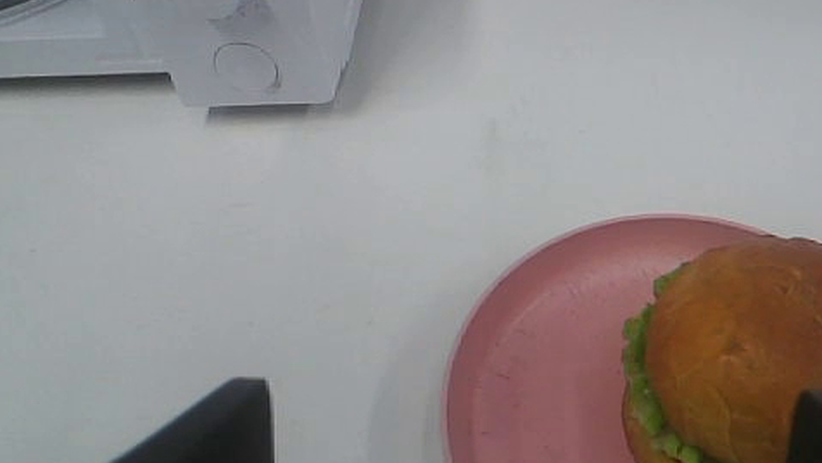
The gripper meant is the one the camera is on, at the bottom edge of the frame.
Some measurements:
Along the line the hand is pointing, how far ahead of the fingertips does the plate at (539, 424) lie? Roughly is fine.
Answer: 22 cm
